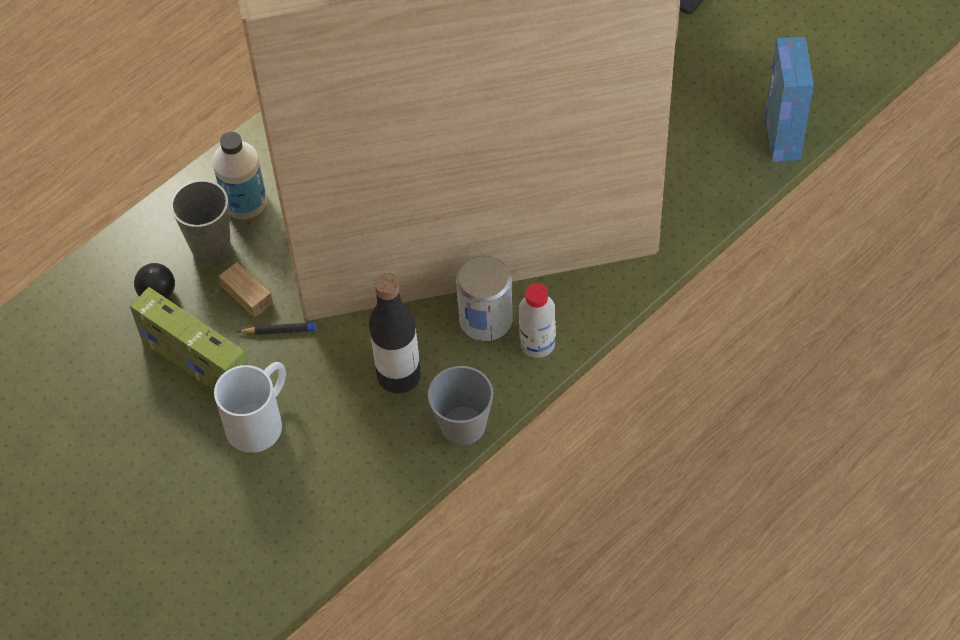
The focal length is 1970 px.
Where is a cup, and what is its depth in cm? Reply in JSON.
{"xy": [203, 220], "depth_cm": 279.8}
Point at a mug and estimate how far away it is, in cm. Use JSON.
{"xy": [250, 406], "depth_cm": 266.9}
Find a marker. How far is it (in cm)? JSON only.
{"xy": [280, 328], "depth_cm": 272.5}
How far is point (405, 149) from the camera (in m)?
2.460
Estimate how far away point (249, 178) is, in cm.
276.5
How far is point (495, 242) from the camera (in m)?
2.675
